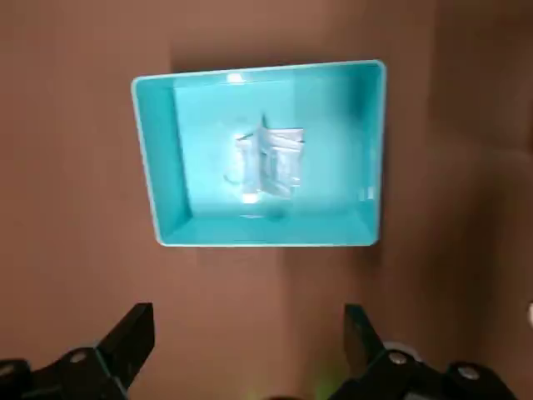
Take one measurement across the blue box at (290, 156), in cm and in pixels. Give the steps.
True size ≈ 32.2 cm
Opposite edges: (144, 165), (382, 152)
Size in pixels = √((382 − 144)² + (165 − 152)²) = 238 px
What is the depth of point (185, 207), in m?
0.565
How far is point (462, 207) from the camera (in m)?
0.520
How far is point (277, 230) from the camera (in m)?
0.513
